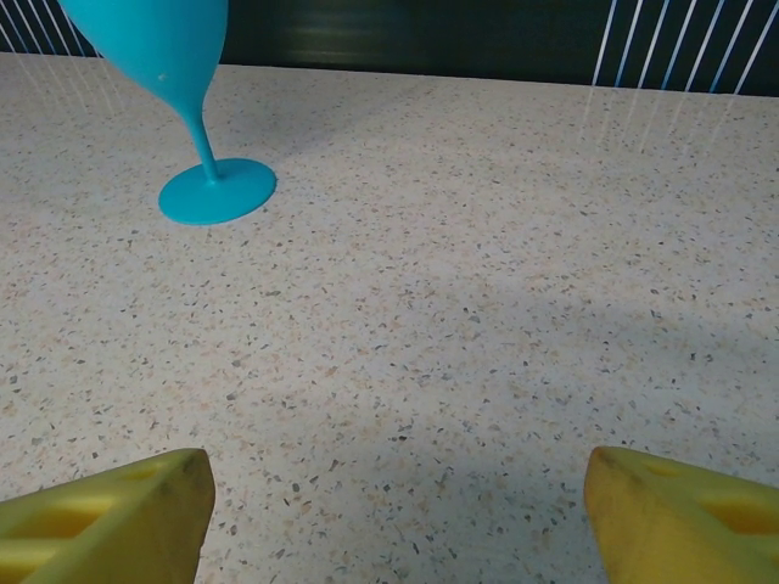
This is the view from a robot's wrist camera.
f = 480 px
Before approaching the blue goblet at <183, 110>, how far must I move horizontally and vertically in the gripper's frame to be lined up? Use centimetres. left 12cm, then up 5cm
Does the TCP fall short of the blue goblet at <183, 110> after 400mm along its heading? nope
